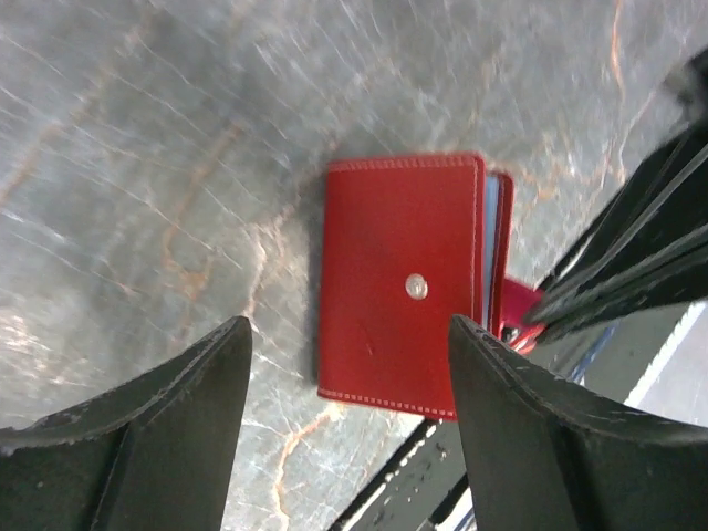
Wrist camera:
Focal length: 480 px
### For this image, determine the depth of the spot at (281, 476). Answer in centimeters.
Approximately 21.9 cm.

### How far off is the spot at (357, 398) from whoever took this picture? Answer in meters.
Approximately 0.205 m.

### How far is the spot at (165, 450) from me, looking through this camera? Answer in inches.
Approximately 3.2 in.

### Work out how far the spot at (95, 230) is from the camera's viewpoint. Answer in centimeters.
Approximately 17.7 cm.

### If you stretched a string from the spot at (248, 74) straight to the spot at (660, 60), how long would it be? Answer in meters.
Approximately 0.295 m.

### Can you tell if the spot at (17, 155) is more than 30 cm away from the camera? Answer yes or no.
No.

